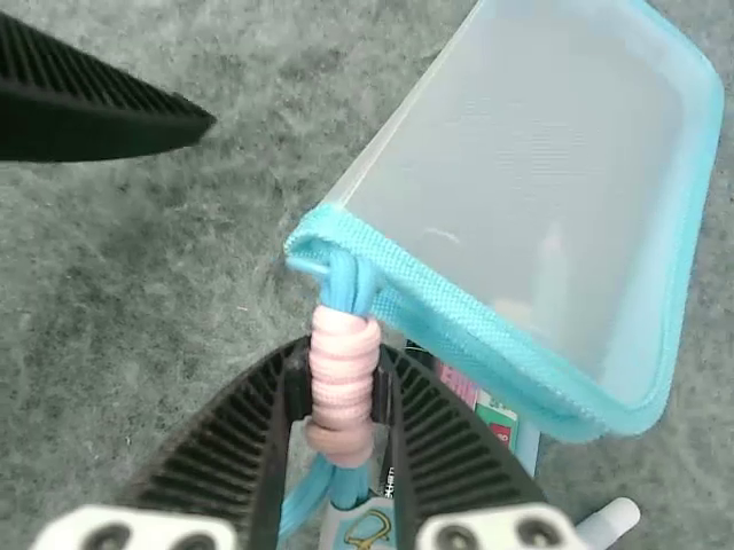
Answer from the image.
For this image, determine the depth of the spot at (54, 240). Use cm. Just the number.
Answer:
19.8
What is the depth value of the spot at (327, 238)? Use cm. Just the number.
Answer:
12.4
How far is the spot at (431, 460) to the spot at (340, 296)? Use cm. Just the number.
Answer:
4.4
